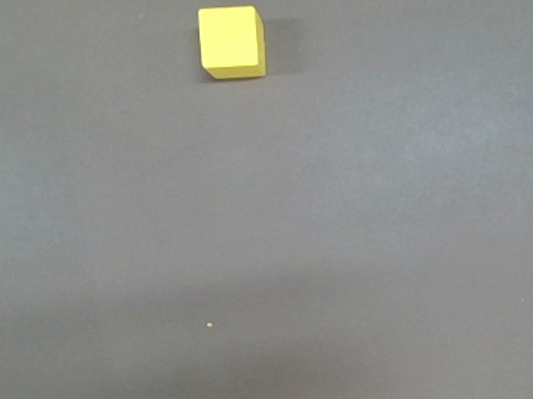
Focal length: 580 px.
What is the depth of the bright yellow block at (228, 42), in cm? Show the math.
Real span ≈ 5.3 cm
Endpoints: (201, 44), (264, 40)
Span in the image = sqrt((264 - 201)^2 + (44 - 40)^2) = 63 px
Distance from the camera = focal length * real span / span in the image = 580 * 5.3 / 63 = 48.8 cm
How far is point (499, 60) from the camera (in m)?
0.530
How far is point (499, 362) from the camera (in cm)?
56.9
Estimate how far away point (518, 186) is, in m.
0.546
